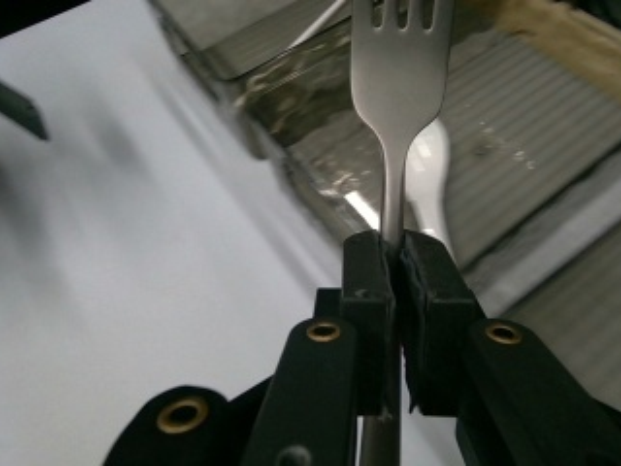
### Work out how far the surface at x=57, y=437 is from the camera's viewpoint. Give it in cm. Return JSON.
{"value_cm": 24.7}

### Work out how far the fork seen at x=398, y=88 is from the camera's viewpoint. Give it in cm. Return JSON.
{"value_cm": 9.1}

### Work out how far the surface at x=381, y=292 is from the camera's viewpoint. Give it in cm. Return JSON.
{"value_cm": 7.5}

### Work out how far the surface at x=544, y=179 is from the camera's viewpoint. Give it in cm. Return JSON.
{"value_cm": 27.2}

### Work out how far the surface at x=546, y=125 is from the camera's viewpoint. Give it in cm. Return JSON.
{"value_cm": 29.4}

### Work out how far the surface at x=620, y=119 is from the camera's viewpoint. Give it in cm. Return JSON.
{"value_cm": 28.7}

